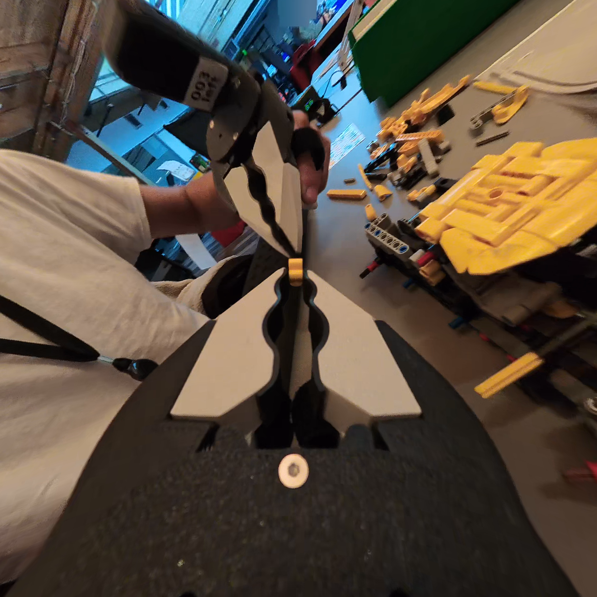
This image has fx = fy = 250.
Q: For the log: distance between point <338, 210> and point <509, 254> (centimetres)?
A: approx. 26.8 centimetres
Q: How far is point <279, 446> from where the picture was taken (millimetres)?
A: approx. 183 millimetres
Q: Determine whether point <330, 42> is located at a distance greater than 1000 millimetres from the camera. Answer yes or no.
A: yes
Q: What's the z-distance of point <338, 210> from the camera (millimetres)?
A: approx. 336 millimetres
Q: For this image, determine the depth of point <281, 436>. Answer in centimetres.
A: approx. 18.8 centimetres
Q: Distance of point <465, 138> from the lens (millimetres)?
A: approx. 241 millimetres
